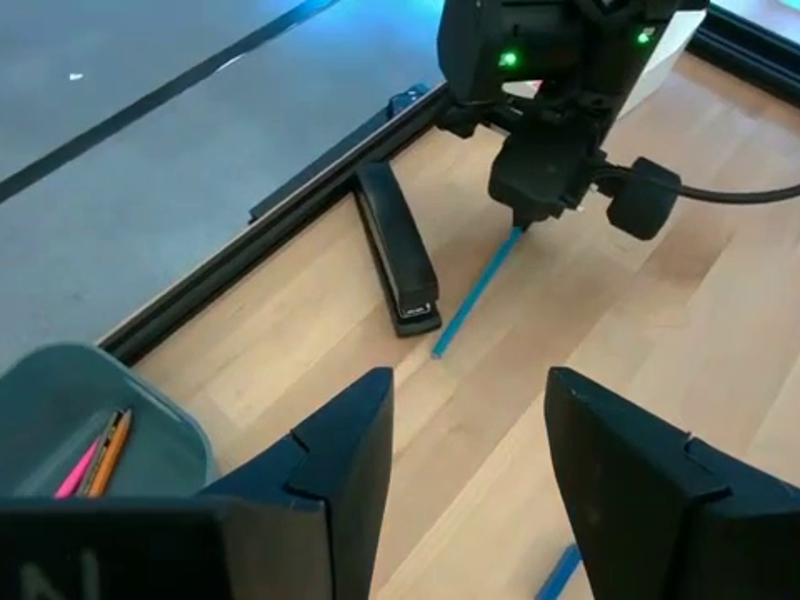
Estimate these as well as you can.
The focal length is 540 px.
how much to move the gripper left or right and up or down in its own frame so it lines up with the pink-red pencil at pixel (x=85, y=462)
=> Left: 23.7cm; down: 16.6cm
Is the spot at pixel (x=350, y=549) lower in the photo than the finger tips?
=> Yes
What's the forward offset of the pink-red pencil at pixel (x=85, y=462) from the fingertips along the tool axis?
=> 20.4cm
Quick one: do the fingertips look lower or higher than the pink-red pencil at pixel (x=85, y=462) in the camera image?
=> Higher
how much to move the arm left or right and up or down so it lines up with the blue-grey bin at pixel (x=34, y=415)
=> Left: 25.6cm; down: 12.6cm
